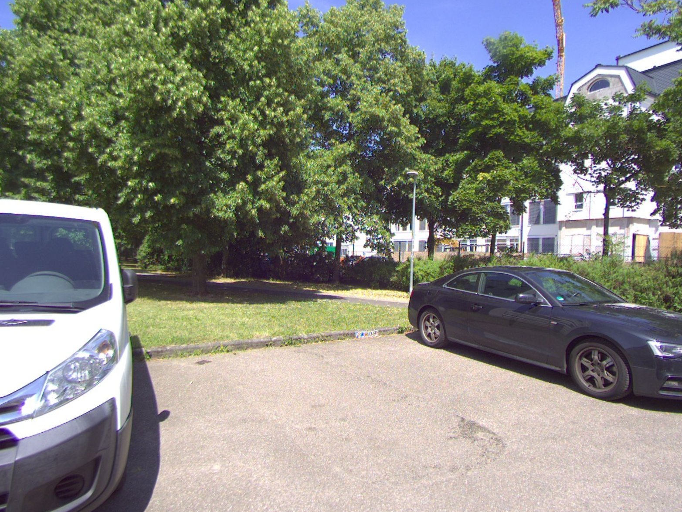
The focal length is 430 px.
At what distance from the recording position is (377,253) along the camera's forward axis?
2110 centimetres

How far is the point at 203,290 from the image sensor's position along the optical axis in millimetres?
13597

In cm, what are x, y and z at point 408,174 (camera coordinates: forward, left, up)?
(1718, -265, 310)

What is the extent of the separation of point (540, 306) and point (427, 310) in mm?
2137

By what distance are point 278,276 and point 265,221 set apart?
11.3 metres

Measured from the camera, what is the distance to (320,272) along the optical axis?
22197 millimetres

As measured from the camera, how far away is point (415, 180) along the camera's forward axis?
17.6 metres

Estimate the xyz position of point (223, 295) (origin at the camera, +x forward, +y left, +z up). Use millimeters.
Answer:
(13227, 3664, -1191)

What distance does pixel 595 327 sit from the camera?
4.90 metres

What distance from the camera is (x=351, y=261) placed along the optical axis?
21946 mm

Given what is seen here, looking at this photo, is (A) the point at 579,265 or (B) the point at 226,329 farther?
(A) the point at 579,265

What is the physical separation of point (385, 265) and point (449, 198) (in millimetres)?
4098

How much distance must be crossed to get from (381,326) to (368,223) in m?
10.3

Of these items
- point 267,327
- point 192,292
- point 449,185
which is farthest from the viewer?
point 449,185

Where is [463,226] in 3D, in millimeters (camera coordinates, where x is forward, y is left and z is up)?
(16122, -4520, 1050)

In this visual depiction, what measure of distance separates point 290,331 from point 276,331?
23 centimetres

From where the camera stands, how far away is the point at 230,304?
11.0 metres

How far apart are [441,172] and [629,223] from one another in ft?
107

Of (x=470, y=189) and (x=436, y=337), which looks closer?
(x=436, y=337)

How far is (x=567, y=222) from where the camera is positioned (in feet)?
150

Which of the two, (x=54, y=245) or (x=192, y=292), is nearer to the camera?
(x=54, y=245)

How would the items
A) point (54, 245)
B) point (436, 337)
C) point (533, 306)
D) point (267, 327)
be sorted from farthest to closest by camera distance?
point (267, 327)
point (436, 337)
point (533, 306)
point (54, 245)

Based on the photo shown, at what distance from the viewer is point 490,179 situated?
637 inches
